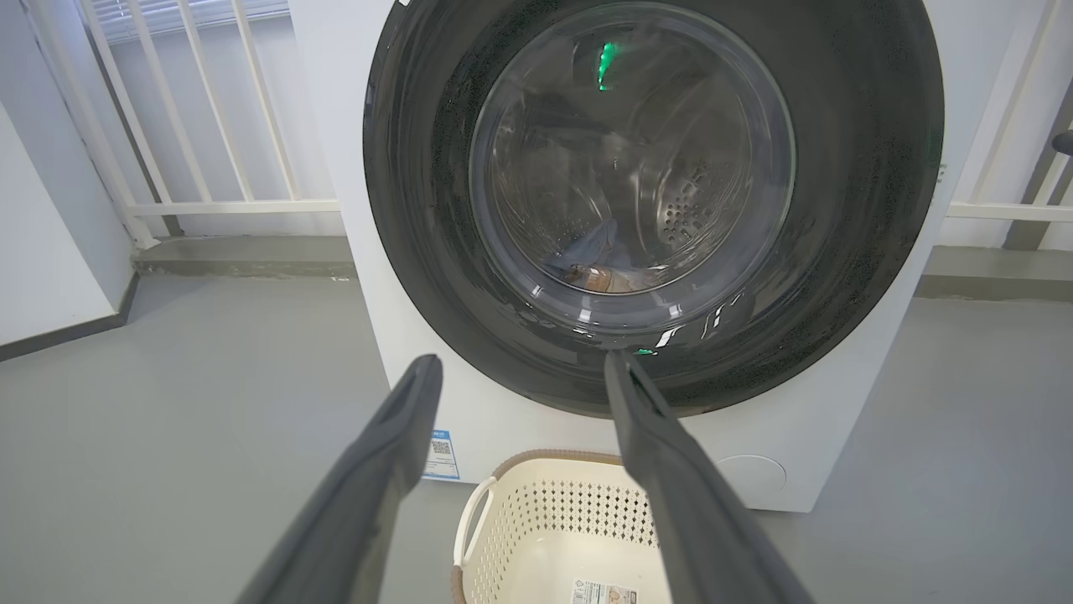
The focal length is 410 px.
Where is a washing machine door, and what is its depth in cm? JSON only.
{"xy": [838, 209], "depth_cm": 31.6}
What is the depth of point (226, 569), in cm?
52.1
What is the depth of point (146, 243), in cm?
123.2
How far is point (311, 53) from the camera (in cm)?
34.2
